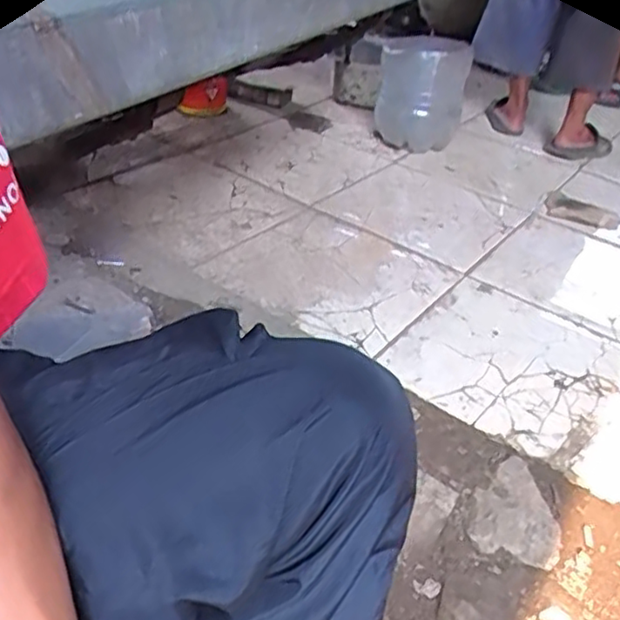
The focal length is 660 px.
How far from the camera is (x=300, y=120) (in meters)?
1.840

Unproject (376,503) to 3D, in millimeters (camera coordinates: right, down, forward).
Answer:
(39, 113, 387)

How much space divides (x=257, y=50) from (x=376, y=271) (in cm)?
60.5

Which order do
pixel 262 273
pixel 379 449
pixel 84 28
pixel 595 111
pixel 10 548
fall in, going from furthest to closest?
1. pixel 595 111
2. pixel 262 273
3. pixel 84 28
4. pixel 379 449
5. pixel 10 548

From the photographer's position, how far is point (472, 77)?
1.793m

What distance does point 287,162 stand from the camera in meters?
1.600

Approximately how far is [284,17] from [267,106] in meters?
1.010

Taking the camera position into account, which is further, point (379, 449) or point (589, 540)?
point (589, 540)

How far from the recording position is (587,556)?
855 mm

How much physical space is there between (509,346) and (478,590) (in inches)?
19.78

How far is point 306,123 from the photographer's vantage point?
181.7 centimetres

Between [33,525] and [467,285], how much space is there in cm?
108.2

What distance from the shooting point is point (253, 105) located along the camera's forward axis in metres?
1.835

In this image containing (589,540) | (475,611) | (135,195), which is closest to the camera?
(475,611)

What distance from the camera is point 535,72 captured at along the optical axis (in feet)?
5.099

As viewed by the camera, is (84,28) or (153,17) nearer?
(84,28)

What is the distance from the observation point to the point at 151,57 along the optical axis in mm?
658

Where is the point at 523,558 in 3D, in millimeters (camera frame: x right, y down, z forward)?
(263, 306, 816)

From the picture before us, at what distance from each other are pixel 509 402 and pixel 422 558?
1.124ft

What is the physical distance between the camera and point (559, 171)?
60.58 inches

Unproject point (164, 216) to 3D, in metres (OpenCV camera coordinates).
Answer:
(-0.302, -0.194, 1.373)

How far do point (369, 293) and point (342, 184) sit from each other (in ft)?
1.259

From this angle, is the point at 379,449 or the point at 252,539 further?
the point at 379,449
